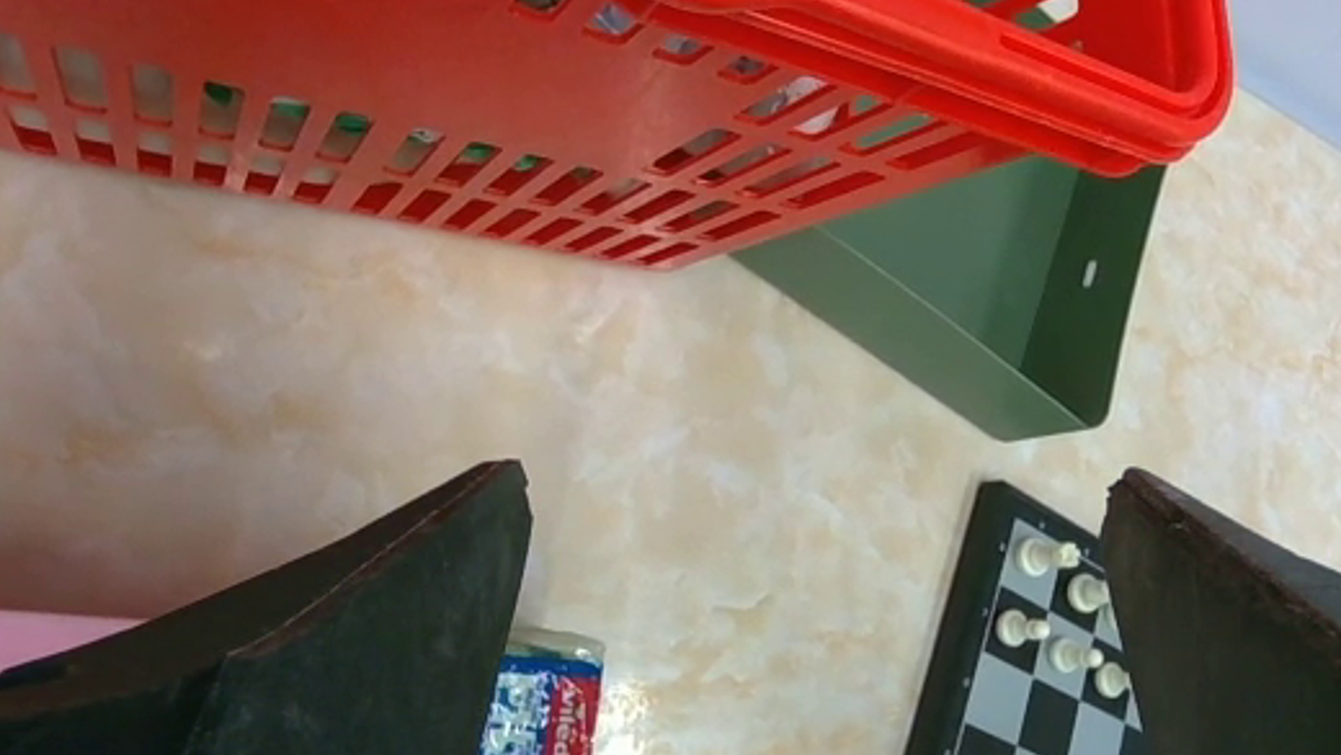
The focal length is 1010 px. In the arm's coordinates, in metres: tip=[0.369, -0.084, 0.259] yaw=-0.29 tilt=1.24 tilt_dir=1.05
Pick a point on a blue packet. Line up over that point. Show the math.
Blue packet: pixel (532, 751)
Spot straight below the gripper: (430, 595)
Error right in the image: about 0.016 m
Error up in the image: about -0.045 m
Image right, in the arm's axes = (cos(yaw), sin(yaw)) = (cos(-0.29), sin(-0.29)) = (0.958, -0.286)
Image up, in the arm's axes = (-sin(yaw), cos(yaw)) = (0.286, 0.958)
Move = error right * image right + error up * image up = 0.016 * (0.958, -0.286) + (-0.045) * (0.286, 0.958) = (0.002, -0.048) m
Goal = tip + move = (0.369, -0.084) + (0.002, -0.048) = (0.371, -0.132) m
Distance to move = sqrt(0.002^2 + (-0.048)^2) = 0.048 m
Lined up already (within 0.02 m)? 0.048 >= 0.02, so no
